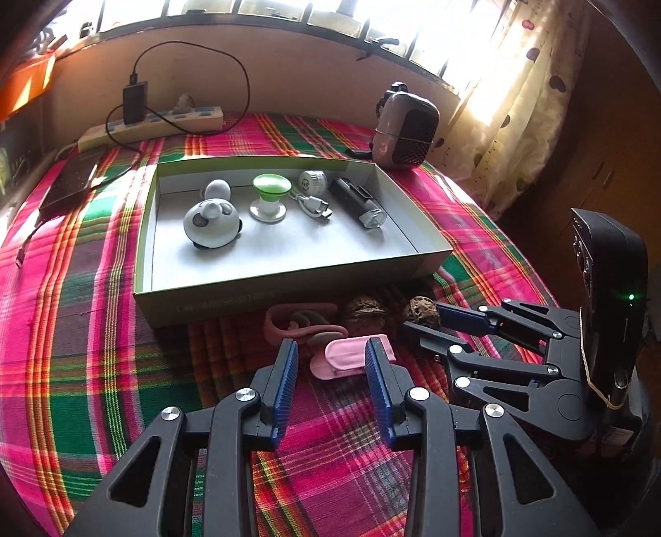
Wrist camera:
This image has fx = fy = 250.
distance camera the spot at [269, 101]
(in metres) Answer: 0.420 metres
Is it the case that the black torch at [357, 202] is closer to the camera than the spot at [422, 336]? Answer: No
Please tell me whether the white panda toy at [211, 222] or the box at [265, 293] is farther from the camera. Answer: The white panda toy
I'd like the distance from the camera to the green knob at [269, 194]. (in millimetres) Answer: 189 millimetres
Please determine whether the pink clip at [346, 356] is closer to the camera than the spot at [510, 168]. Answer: Yes
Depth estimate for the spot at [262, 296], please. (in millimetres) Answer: 144 millimetres
